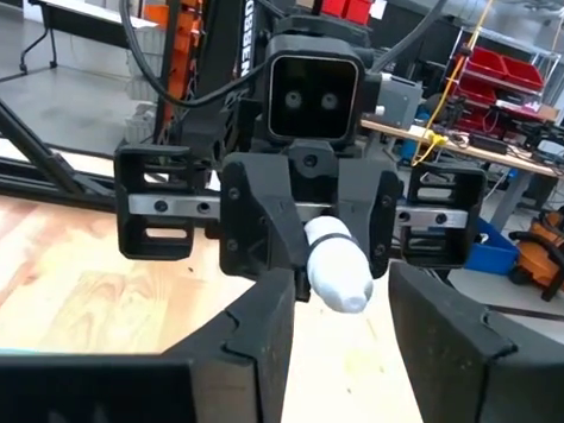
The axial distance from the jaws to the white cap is 6 millimeters.
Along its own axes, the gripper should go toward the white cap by 1 millimeter left and 4 millimeters down.
